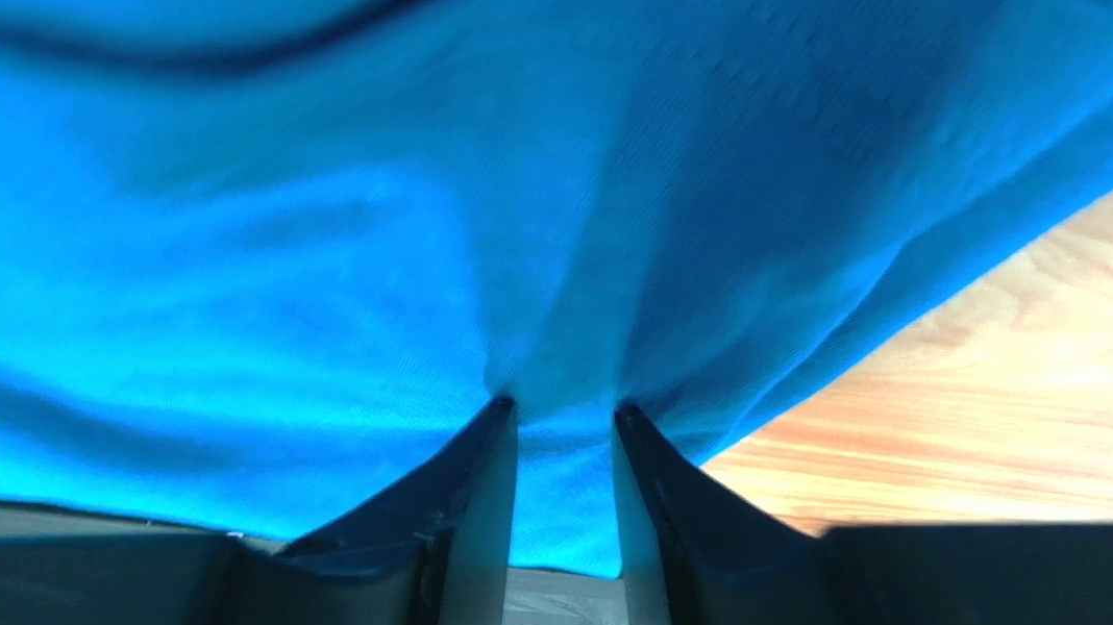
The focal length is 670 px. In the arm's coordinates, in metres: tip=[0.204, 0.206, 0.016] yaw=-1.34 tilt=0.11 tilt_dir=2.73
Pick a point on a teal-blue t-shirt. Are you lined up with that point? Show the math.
Teal-blue t-shirt: at (376, 231)
Going straight down, the gripper lands at: (561, 415)
Error right in the image ≈ -0.028 m
Error up in the image ≈ 0.055 m
Image right, in the arm's axes = (cos(yaw), sin(yaw)) = (cos(-1.34), sin(-1.34)) = (0.229, -0.973)
Image up, in the arm's axes = (-sin(yaw), cos(yaw)) = (0.973, 0.229)
Move = error right × image right + error up × image up = -0.028 × (0.229, -0.973) + 0.055 × (0.973, 0.229) = (0.047, 0.040) m
Target = tip + move = (0.204, 0.206) + (0.047, 0.040) = (0.251, 0.246) m
Length of the move = √(0.047² + 0.040²) = 0.062 m
Lined up (within 0.02 m)? 0.062 ≥ 0.02, so no
